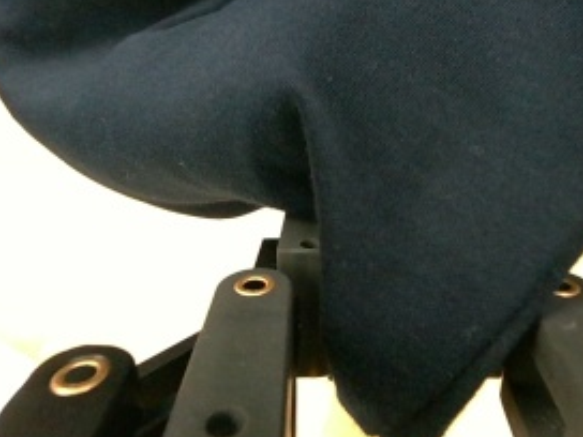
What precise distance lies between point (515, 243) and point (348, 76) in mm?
36

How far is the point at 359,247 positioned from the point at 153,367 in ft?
0.119

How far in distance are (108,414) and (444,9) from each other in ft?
0.235

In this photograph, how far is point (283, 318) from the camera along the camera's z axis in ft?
0.234

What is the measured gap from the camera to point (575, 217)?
0.065m

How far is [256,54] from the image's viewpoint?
0.262ft

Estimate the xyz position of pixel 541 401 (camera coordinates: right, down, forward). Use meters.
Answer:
(0.038, 0.028, 0.067)

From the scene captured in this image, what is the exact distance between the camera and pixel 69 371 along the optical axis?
66mm

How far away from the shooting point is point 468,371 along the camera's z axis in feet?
0.229

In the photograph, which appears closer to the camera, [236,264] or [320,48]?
[320,48]

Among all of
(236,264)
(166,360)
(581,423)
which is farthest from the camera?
(236,264)

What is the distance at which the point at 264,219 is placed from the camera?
268 millimetres

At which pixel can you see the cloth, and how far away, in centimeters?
[401,138], 7.1 centimeters

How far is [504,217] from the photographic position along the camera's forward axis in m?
0.067

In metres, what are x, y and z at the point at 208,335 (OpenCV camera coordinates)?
(-0.011, 0.017, 0.068)

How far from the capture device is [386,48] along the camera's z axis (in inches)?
2.76

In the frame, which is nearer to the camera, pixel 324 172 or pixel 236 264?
pixel 324 172
